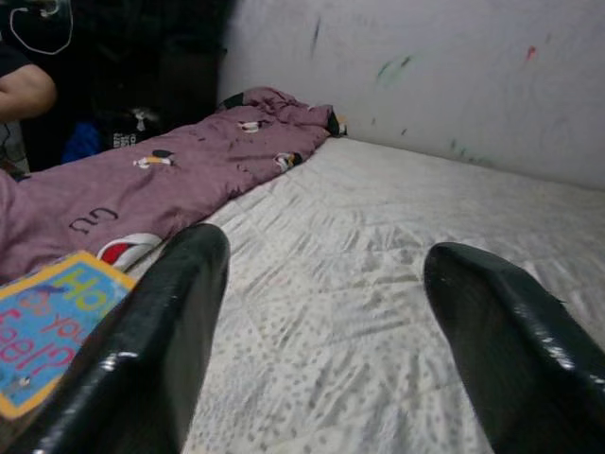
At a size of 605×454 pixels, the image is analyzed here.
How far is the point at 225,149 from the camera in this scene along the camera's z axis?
3.320ft

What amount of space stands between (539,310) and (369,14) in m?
1.463

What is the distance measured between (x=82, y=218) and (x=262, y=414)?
1.405 ft

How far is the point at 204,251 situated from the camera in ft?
0.278

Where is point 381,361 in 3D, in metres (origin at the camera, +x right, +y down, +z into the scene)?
(0.088, 0.152, 0.430)

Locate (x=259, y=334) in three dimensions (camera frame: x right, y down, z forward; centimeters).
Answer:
(-5.2, 12.6, 44.9)

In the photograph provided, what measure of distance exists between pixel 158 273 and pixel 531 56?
4.796 feet

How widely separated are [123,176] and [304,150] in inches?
20.53

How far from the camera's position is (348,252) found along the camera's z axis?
2.141 ft

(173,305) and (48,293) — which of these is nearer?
(173,305)

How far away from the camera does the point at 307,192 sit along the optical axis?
0.886m

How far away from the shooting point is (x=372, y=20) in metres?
1.313

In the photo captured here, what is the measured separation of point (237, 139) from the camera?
111.8cm

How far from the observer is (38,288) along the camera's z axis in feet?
1.439

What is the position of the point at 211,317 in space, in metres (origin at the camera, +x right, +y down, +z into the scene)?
(-0.021, 0.021, 0.088)

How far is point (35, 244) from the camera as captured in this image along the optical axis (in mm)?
485

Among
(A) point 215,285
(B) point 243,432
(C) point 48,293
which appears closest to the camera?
(A) point 215,285

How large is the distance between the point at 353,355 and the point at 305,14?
51.55 inches

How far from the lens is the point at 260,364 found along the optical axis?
16.05 inches

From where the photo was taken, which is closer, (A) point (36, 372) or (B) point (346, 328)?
(A) point (36, 372)

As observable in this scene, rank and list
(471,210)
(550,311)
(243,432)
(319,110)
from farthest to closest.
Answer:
1. (319,110)
2. (471,210)
3. (243,432)
4. (550,311)

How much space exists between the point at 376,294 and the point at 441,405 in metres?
0.187

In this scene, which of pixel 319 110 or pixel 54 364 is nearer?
pixel 54 364
